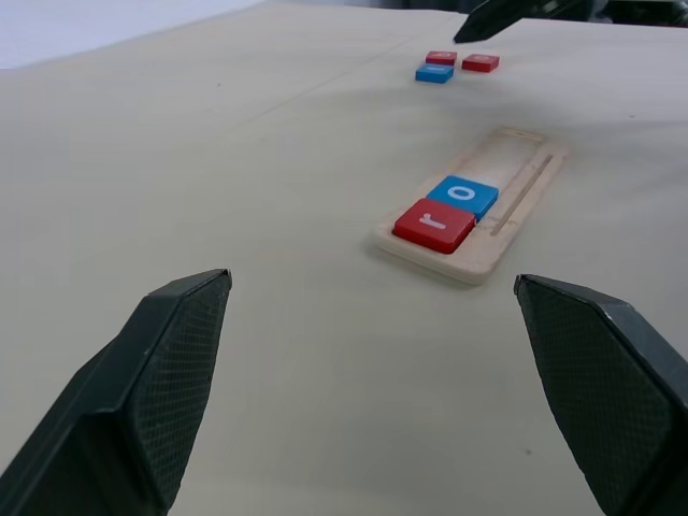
**Determine whether the surface at (x=399, y=147) is located at a distance greater than 80 centimetres from the camera.**
nope

**What's the z-distance of the surface at (x=186, y=432) from the camera?**
Its depth is about 7.5 centimetres.

**For this photo, is the surface at (x=468, y=59) or the surface at (x=619, y=384) closer to the camera?**
It looks like the surface at (x=619, y=384) is nearer.

**Give me the range from the camera to the surface at (x=196, y=388).**
The surface at (x=196, y=388) sits about 7.9 centimetres away.

